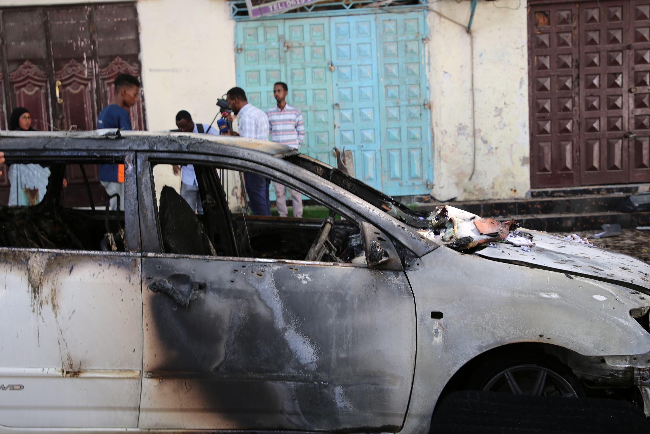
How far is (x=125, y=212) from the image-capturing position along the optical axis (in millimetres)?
2349

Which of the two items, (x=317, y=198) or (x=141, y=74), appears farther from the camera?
(x=141, y=74)

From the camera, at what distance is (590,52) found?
8045 millimetres

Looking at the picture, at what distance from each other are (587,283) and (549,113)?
21.9 ft

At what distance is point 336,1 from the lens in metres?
8.09

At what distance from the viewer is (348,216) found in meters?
2.37

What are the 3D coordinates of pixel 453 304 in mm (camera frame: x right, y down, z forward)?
(580, 393, 2256)

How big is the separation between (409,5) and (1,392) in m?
7.64

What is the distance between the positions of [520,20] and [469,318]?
7.20 m

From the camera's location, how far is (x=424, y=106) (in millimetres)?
8157

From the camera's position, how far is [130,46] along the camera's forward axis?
26.5ft

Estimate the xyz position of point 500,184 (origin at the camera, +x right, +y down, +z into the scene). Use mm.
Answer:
(2905, -540, 8296)

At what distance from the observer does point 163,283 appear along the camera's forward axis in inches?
88.6

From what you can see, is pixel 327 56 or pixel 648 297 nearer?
pixel 648 297

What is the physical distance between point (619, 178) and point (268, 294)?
25.8ft

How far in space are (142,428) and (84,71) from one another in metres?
7.40

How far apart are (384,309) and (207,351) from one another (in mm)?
821

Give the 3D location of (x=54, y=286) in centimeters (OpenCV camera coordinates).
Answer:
(-123, 32, 226)

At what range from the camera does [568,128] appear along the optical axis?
8.21 meters

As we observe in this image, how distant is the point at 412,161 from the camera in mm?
8245

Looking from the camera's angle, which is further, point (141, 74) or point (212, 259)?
point (141, 74)
